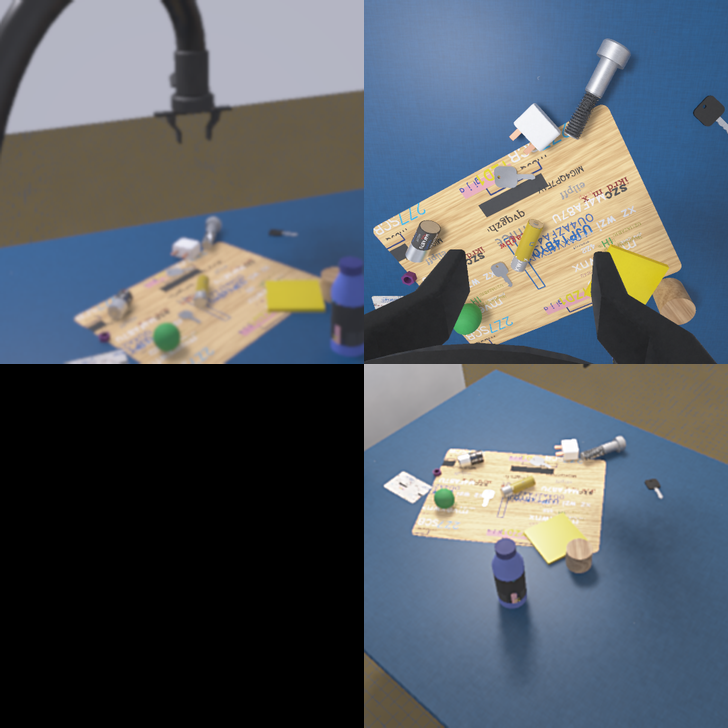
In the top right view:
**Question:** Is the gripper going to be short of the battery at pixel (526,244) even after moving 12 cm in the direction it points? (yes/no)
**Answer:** Yes.

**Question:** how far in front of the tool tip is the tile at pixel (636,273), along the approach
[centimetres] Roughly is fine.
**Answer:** 21 cm.

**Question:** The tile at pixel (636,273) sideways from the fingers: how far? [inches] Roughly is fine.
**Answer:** 4 in right.

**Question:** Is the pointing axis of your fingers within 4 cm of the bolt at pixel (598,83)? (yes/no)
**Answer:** No.

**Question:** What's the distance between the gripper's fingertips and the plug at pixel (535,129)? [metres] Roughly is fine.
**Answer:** 0.20 m.

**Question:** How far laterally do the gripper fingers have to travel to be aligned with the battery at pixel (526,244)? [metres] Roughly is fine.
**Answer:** 0.03 m left.

